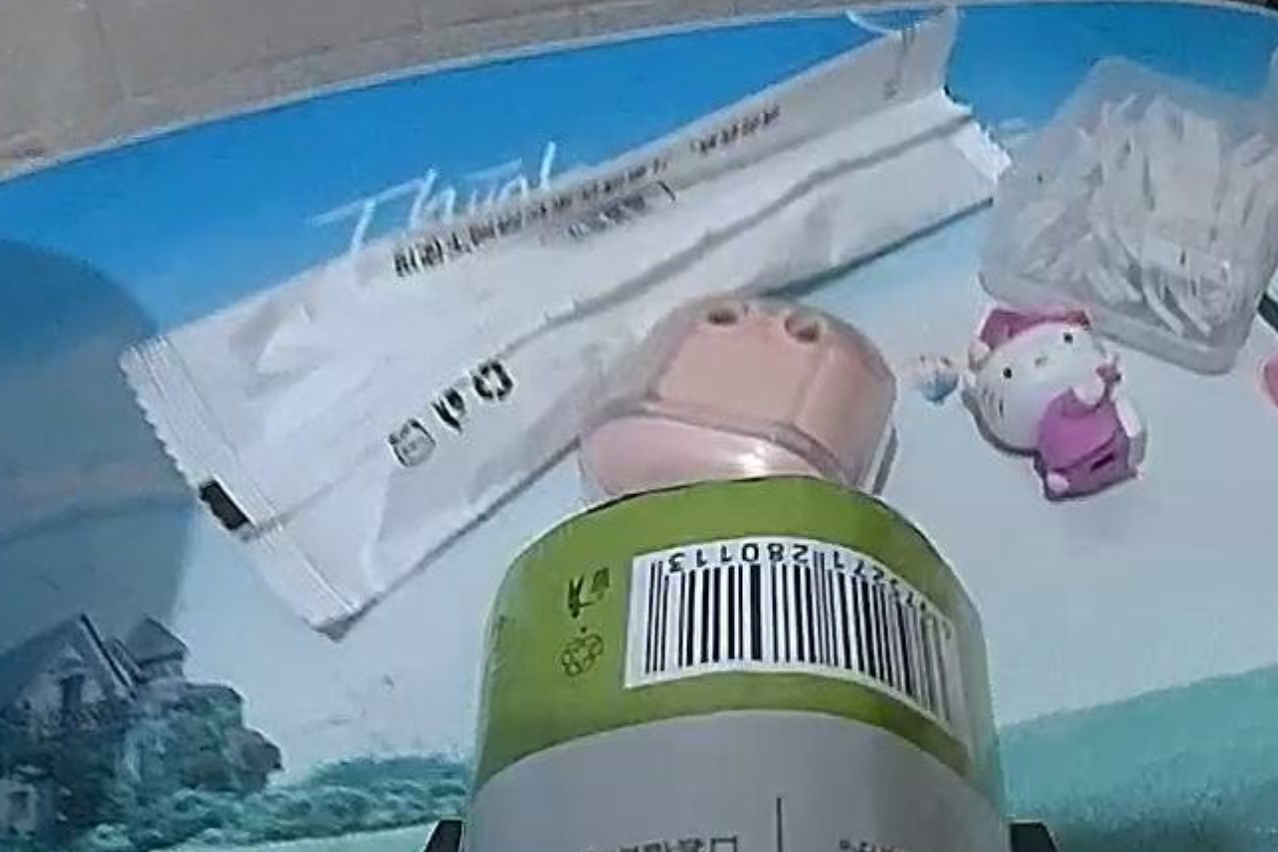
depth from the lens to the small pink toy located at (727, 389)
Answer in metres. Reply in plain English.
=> The small pink toy located at (727, 389) sits about 0.17 m away.
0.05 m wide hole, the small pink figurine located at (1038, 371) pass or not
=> yes
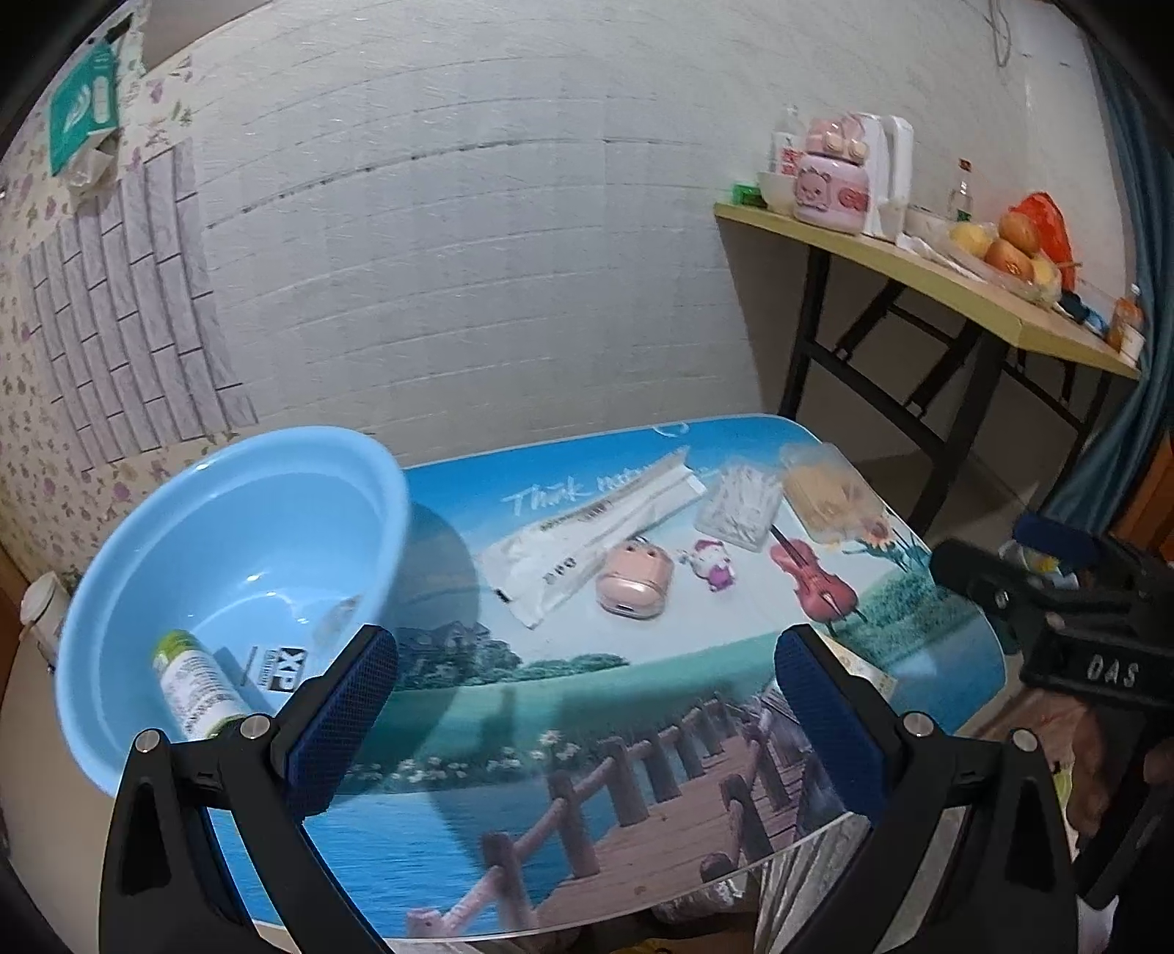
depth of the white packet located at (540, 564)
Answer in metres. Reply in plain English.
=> The white packet located at (540, 564) sits about 0.27 m away.
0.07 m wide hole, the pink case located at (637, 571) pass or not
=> yes
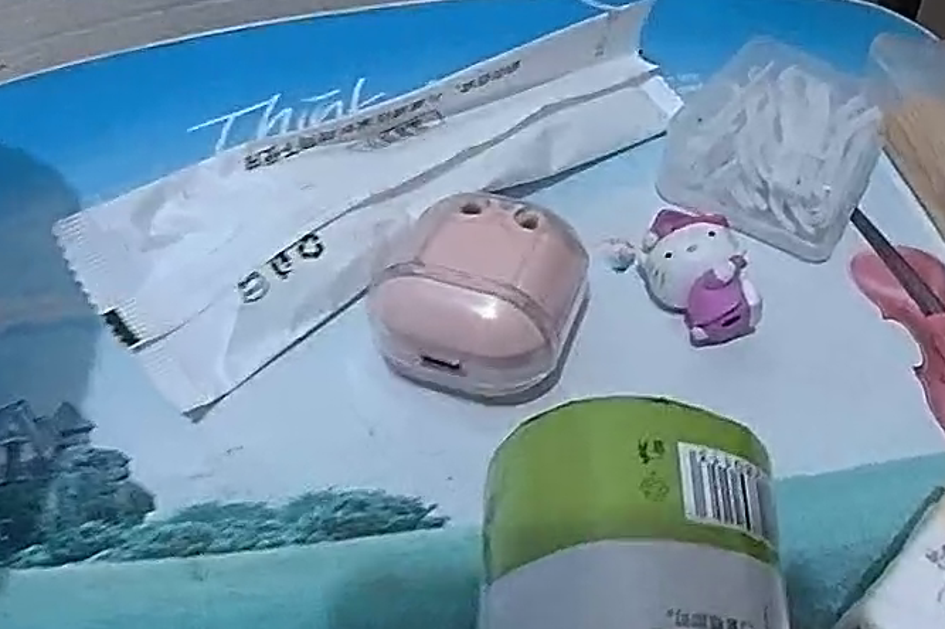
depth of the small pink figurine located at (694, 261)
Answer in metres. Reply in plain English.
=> The small pink figurine located at (694, 261) sits about 0.19 m away.
